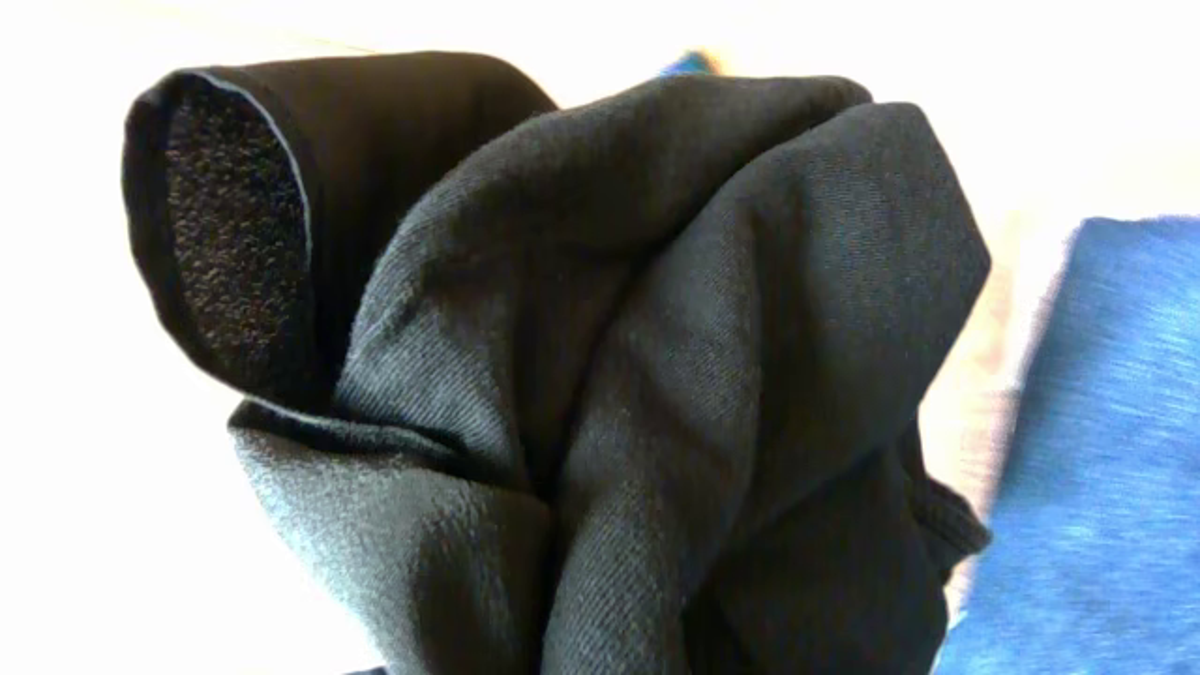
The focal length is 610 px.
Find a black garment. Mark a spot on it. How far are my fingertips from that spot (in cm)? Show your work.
Where the fingertips would meet: at (593, 558), depth ≈ 9.5 cm
Black garment: at (572, 424), depth ≈ 8.8 cm
Ahead = object depth - fingertip depth = 8.8 - 9.5 = -0.7 cm
Right of the fingertips ≈ -0.3 cm
Down from the fingertips ≈ -2.2 cm
Straight-line distance = √(ahead² + right² + down²) = √((-0.7)² + (-0.3)² + (-2.2)²) = 2.3 cm
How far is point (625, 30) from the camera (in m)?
0.525
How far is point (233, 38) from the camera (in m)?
0.573
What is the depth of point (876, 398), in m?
0.095
